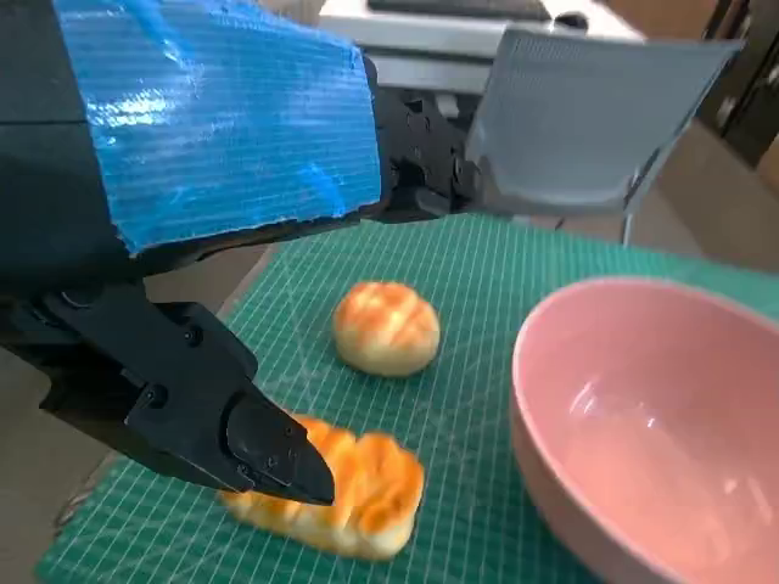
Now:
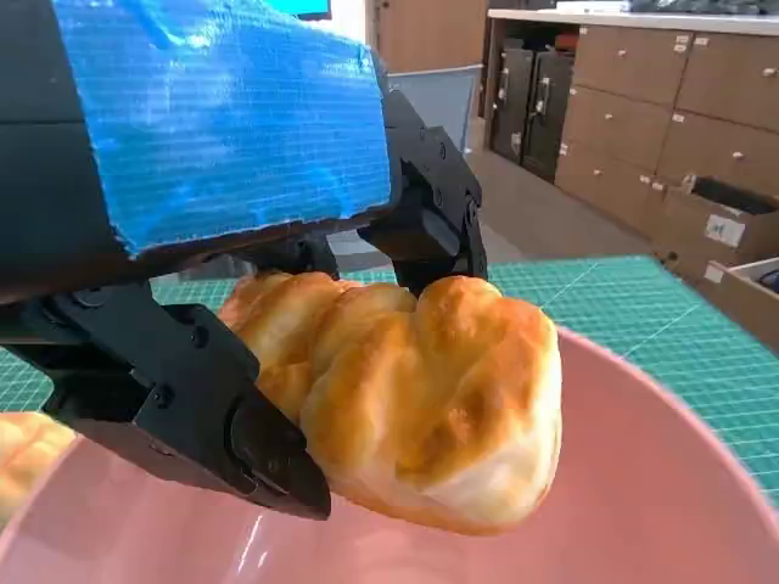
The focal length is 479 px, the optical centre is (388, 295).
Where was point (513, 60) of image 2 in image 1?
[763, 10]
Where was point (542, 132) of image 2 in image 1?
[766, 104]
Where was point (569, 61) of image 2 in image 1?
out of view
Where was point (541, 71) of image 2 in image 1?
out of view
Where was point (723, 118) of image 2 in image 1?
out of view
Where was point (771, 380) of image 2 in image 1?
out of view
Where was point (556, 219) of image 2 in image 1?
[744, 210]
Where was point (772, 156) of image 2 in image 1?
out of view
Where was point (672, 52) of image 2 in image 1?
out of view
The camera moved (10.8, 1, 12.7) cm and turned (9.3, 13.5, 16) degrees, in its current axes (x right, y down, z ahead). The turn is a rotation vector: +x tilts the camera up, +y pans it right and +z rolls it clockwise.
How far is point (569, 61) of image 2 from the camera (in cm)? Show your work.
Same point in image 1: out of view, so can't triangulate
Estimated depth ≈ 245.1 cm
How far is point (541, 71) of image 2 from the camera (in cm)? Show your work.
Same point in image 1: out of view, so can't triangulate
Estimated depth ≈ 265.0 cm
